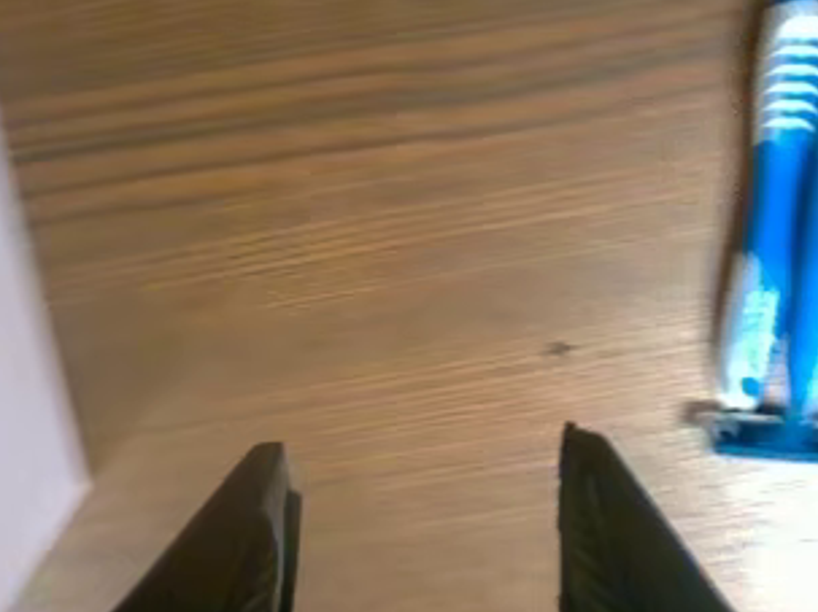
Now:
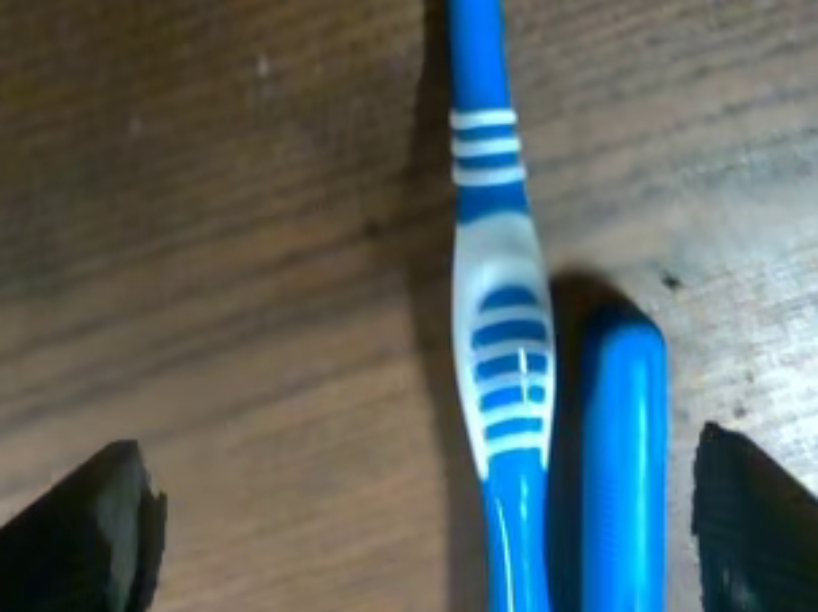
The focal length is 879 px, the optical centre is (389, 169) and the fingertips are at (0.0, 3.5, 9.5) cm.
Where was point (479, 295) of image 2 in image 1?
[787, 41]
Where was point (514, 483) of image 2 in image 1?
[790, 143]
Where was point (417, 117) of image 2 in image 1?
out of view
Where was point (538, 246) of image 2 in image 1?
out of view
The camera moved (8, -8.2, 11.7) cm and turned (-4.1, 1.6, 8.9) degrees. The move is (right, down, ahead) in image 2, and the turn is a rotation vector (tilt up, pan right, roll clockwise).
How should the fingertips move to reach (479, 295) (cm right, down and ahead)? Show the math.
Same point in image 1: (787, 41)
Lens distortion: small
Without the rotation = (787, 41) rotated by (4.1, -1.6, -8.9) degrees = (734, -81)
Shift in y = -81 - 295 = -376 px
Pixels from centre = -81 - 169 = -250 px
Depth = (focal length * move down - pixels from centre * move ahead) / shift = (879 * (-8.2) - (-250) * 11.7) / (-376) = (-7207.8 - (-2925)) / (-376) = -4282.8 / (-376) = 11.4 cm
Right of the camera = (x - centre x) * depth / focal length = (479 - 389) * 11.4 / 879 = 1.2 cm
Down from the camera = (y - centre y) * depth / focal length = (295 - 169) * 11.4 / 879 = 1.6 cm
Offset = (right, down, depth) - fingertips = (1.2, 1.6, 11.4) - (0.0, 3.5, 9.5) = (1.2, -1.9, 1.9) cm
Would the fingertips close on that exact spot? no
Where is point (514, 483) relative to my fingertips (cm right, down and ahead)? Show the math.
Same point in image 1: (790, 143)
Lens distortion: small
Without the rotation = (790, 143) rotated by (4.1, -1.6, -8.9) degrees = (750, 21)
Shift in y = 21 - 483 = -462 px
Pixels from centre = 21 - 169 = -148 px
Depth = (focal length * move down - pixels from centre * move ahead) / shift = (879 * (-8.2) - (-148) * 11.7) / (-462) = (-7207.8 - (-1731.6)) / (-462) = -5476.2 / (-462) = 11.9 cm
Right of the camera = (x - centre x) * depth / focal length = (514 - 389) * 11.9 / 879 = 1.7 cm
Down from the camera = (y - centre y) * depth / focal length = (483 - 169) * 11.9 / 879 = 4.3 cm
Offset = (right, down, depth) - fingertips = (1.7, 4.3, 11.9) - (0.0, 3.5, 9.5) = (1.7, 0.8, 2.4) cm
Would the fingertips close on that exact spot? no
